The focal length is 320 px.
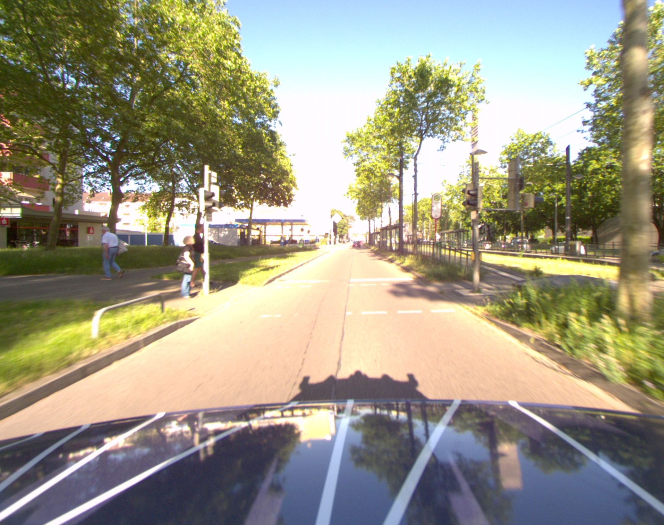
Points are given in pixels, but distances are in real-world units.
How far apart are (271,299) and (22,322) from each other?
16.3 feet

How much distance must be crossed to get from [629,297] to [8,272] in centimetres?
1761

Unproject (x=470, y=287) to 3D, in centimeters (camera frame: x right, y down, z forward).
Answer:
(450, 80, 998)

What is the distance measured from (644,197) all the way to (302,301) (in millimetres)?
7242

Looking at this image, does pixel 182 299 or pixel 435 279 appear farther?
pixel 435 279

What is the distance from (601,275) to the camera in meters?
11.4

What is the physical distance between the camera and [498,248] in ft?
105

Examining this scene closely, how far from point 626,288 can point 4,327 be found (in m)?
9.11

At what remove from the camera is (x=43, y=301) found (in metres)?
8.11

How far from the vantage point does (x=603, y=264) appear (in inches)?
601

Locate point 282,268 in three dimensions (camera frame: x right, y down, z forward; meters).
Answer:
(-2.44, 0.25, 16.28)

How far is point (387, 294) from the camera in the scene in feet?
31.3

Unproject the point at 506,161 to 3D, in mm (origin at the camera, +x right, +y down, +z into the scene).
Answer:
(16037, -9231, 27362)

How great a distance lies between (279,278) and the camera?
13.4 metres

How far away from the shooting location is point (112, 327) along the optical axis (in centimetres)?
577

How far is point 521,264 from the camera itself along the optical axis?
17.0 m

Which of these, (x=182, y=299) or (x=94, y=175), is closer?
(x=182, y=299)

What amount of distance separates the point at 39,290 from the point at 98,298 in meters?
2.55

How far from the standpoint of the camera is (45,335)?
528 cm

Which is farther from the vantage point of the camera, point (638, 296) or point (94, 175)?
point (94, 175)

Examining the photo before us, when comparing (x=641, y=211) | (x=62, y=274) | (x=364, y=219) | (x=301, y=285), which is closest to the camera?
(x=641, y=211)

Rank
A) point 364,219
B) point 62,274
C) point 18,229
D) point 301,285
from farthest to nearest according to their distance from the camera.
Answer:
point 364,219, point 18,229, point 62,274, point 301,285

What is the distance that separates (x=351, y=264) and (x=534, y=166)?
19345 millimetres
